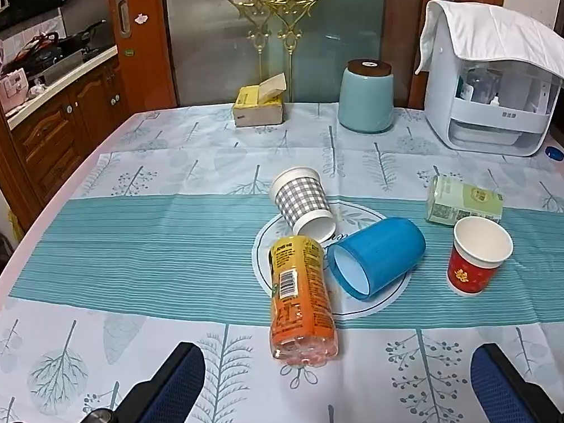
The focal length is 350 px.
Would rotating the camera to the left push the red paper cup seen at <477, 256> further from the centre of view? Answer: yes
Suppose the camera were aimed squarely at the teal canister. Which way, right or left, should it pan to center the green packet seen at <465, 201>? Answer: right
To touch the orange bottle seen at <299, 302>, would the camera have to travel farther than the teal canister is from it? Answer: no
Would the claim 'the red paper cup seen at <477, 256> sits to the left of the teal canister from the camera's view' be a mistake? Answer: yes
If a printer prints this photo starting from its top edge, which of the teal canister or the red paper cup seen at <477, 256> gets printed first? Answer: the teal canister
